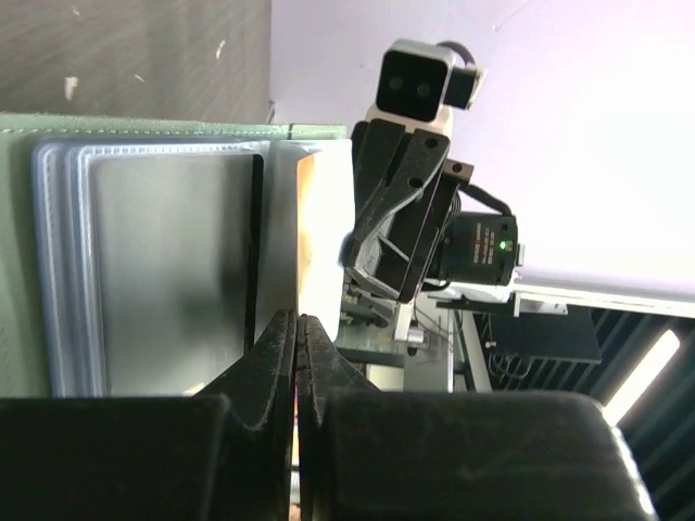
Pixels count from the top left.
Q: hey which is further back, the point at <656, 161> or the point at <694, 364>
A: The point at <694, 364> is more distant.
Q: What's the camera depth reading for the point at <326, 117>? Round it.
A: Somewhere near 73 centimetres.
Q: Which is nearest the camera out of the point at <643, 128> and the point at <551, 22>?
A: the point at <551, 22>
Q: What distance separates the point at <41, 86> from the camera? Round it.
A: I'd estimate 15 centimetres.
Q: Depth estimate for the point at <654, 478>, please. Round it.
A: I'd say 303 centimetres.
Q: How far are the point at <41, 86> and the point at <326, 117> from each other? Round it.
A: I'd say 61 centimetres.
